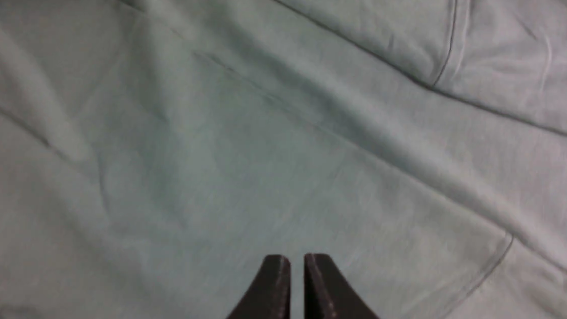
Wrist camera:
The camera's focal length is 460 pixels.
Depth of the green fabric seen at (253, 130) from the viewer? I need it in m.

0.276

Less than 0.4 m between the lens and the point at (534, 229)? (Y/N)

Y

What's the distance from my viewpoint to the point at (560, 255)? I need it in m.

0.254

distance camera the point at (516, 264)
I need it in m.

0.253

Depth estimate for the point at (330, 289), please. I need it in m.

0.094

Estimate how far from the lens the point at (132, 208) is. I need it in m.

0.265

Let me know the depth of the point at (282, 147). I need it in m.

0.273

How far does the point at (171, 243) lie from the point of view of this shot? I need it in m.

0.260

